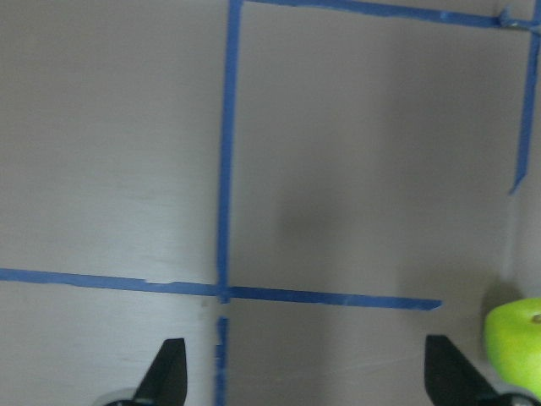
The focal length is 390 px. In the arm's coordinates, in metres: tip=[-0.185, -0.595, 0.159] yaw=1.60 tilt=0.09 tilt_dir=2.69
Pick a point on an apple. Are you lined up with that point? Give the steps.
Apple: at (513, 323)
Going straight down, the gripper lands at: (281, 267)
Offset right in the picture ≈ 0.169 m
Offset up in the picture ≈ -0.039 m
Picture right, in the arm's axes = (cos(yaw), sin(yaw)) = (cos(1.60), sin(1.60)) = (-0.029, 1.000)
Picture up, in the arm's axes = (-sin(yaw), cos(yaw)) = (-1.000, -0.029)
Move = offset right * picture right + offset up * picture up = 0.169 * (-0.029, 1.000) + (-0.039) * (-1.000, -0.029) = (0.034, 0.170) m
New position = tip + move = (-0.185, -0.595) + (0.034, 0.170) = (-0.151, -0.425) m
Length of the move = sqrt(0.034^2 + 0.170^2) = 0.173 m
Lined up (within 0.02 m)? 0.173 >= 0.02, so no
